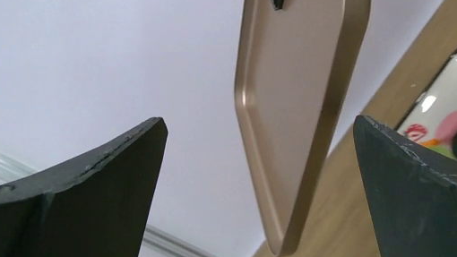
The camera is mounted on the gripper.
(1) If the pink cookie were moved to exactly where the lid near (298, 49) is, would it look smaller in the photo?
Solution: No.
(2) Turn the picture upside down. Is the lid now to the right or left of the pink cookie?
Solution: Right.
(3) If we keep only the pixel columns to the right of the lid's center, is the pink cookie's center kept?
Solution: Yes.
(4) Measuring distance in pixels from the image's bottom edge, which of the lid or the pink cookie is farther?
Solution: The lid.
